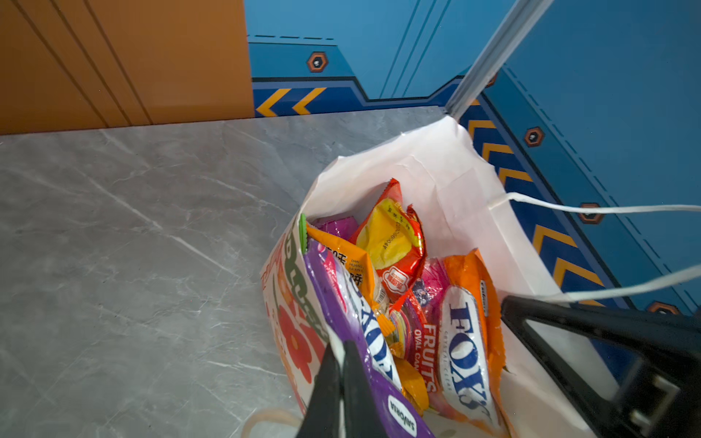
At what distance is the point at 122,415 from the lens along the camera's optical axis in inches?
11.95

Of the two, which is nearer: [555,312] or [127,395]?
[555,312]

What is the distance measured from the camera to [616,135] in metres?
0.462

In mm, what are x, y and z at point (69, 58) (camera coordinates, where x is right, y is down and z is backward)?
(-416, -224, -373)

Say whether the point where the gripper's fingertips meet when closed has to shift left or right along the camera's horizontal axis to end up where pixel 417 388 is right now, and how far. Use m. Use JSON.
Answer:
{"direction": "right", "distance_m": 0.053}

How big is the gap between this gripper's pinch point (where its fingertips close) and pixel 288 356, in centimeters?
4.7

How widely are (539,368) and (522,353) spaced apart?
0.011 metres

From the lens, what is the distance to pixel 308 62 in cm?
50.7

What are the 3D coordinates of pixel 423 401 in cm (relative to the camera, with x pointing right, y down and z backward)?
(5.7, 12.1, -17.1)

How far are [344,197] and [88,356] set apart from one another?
1.329 feet

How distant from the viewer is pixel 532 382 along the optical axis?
0.159 m

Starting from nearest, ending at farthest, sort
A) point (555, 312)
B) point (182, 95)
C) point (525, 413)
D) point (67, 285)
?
1. point (555, 312)
2. point (525, 413)
3. point (67, 285)
4. point (182, 95)

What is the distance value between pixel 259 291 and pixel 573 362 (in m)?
0.374

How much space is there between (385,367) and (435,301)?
7.1cm

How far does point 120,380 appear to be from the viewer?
31.7cm

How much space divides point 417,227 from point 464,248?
38 millimetres

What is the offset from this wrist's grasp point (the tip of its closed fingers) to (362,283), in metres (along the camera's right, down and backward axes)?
(0.015, -0.007, -0.074)

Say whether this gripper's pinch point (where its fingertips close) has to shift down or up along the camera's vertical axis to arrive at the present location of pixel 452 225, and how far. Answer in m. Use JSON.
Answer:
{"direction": "up", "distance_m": 0.043}

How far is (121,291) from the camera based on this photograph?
0.357 m

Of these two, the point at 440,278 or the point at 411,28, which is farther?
the point at 411,28

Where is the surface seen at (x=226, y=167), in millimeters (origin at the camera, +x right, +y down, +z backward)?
(-226, -87, -482)

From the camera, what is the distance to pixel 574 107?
51.0 cm

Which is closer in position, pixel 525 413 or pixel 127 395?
pixel 525 413

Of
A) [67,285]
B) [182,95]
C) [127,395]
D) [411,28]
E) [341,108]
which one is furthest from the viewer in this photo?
[341,108]

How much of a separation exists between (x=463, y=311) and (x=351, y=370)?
0.129m

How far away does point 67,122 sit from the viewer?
17.64 inches

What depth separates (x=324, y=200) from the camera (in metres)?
0.163
